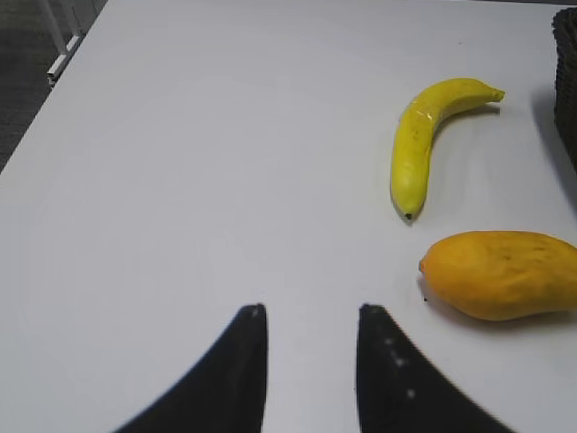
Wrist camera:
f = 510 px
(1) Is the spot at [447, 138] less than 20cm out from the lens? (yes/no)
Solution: No.
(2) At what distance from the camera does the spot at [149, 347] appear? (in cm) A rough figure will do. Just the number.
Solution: 35
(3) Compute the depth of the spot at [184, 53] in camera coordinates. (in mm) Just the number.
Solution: 546
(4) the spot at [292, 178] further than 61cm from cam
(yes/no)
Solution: No.
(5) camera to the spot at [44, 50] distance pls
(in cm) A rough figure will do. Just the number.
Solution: 181
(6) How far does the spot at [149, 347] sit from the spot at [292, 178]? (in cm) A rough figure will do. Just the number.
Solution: 17
